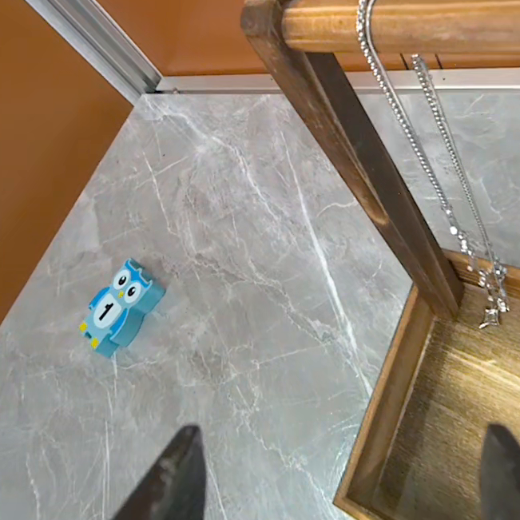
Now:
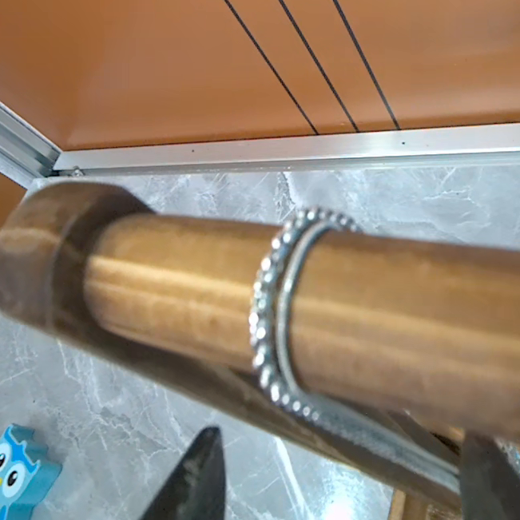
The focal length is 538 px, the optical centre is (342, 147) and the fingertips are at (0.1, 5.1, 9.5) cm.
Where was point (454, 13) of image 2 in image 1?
out of view
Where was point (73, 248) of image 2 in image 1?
[279, 4]
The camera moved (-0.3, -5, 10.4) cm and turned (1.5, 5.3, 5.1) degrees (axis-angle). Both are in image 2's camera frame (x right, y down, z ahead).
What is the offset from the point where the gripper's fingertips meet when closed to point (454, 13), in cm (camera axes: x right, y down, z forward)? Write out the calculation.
In image 1: out of view, so can't triangulate
Depth ≈ 32.1 cm
Right of the camera ≈ 6.7 cm
Down from the camera ≈ -7.5 cm
From the fingertips = (right, down, depth) − fingertips = (6.7, -7.5, 32.1) − (0.1, 5.1, 9.5) = (6.6, -12.6, 22.6) cm
Between the fingers? no
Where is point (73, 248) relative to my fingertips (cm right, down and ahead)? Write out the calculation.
In image 1: (279, 4)
Lens distortion: small, but non-square pixels can throw off triangulation
Depth ≈ 7.5 cm
Right of the camera = (x − centre x) × depth ÷ focal length = (73 − 342) × 7.5 ÷ 538 = -3.8 cm
Down from the camera = (y − centre y) × depth ÷ focal length = (248 − 147) × 7.5 ÷ 538 = 1.4 cm
From the fingertips = (right, down, depth) − fingertips = (-3.8, 1.4, 7.5) − (0.1, 5.1, 9.5) = (-3.9, -3.7, -2.0) cm
Between the fingers? no
